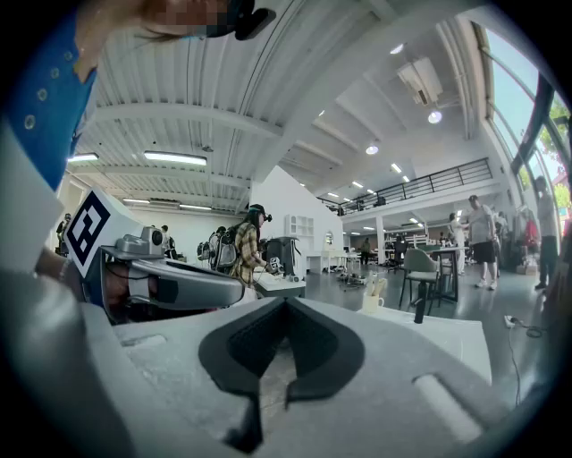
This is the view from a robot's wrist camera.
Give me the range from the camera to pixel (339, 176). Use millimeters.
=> 7726 millimeters.
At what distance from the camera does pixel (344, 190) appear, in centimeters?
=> 866.9 centimeters.
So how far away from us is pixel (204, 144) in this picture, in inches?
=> 75.7 inches.
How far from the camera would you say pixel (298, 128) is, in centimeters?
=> 153.0 centimeters.
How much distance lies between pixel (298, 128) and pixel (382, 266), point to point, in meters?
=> 6.168 meters.
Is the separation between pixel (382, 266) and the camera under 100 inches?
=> No.
